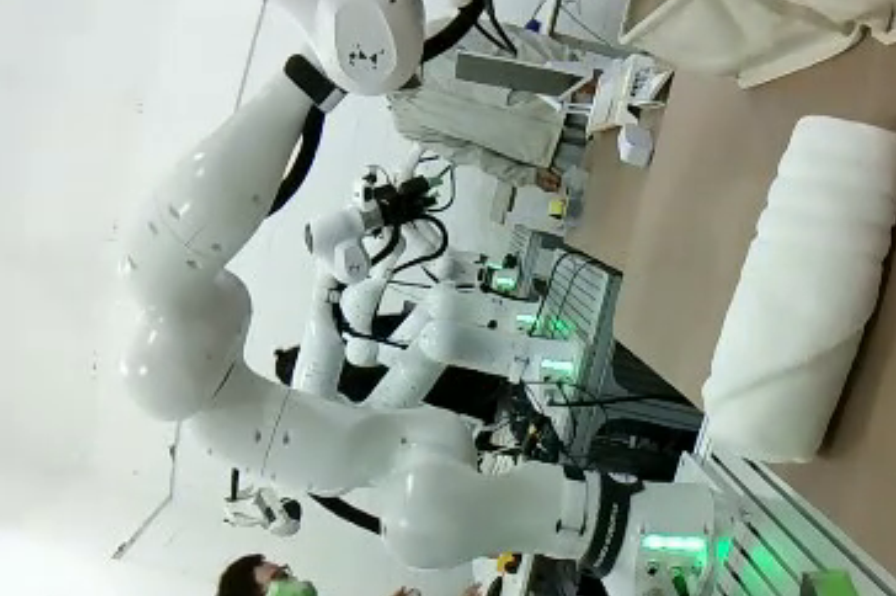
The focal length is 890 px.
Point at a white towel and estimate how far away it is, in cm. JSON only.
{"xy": [811, 289], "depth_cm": 50.9}
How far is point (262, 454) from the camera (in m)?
0.92
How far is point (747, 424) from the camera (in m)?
0.52
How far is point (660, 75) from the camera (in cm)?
207.3
